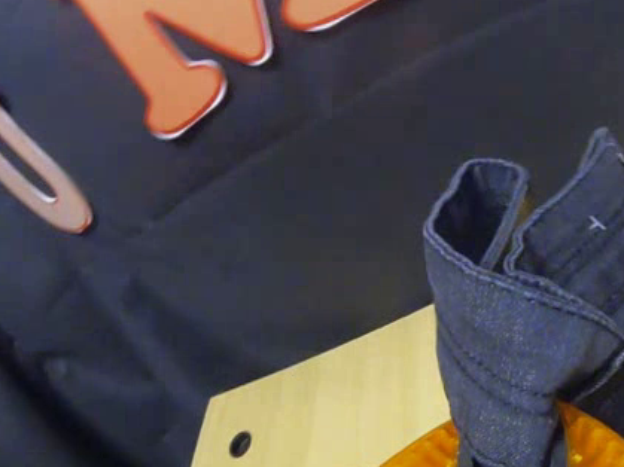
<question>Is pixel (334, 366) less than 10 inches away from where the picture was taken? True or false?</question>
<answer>false</answer>
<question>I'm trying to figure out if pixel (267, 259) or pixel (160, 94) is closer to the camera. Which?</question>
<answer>pixel (160, 94)</answer>
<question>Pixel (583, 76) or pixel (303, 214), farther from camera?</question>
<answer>pixel (303, 214)</answer>
